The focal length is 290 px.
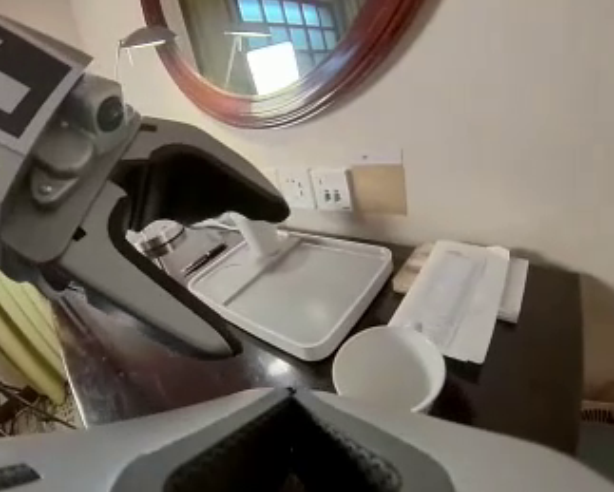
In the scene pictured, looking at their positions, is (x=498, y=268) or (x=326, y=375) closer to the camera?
(x=326, y=375)

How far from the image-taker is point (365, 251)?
0.485 m

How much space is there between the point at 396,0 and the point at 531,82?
0.202 metres

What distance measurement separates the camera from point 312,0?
0.373 m

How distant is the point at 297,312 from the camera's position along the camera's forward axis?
1.335ft

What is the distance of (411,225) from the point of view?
1.623 feet

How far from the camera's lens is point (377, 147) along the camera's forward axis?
46.1 centimetres

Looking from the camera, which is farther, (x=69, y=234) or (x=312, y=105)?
(x=312, y=105)

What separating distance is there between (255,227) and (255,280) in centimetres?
9.6

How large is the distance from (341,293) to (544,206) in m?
0.320

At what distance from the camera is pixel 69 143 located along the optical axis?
0.105 m

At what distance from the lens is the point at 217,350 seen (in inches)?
4.89

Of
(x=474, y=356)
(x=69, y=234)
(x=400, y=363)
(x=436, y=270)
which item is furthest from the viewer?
(x=436, y=270)

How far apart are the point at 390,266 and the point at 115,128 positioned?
0.401m

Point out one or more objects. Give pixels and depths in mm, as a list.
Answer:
- cup (388,367): 235 mm

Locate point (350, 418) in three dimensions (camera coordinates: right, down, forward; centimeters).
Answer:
(1.4, 5.5, 8.3)

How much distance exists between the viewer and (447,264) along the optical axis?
397 mm

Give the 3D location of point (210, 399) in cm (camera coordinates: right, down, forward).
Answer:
(-11.8, 19.1, 31.8)
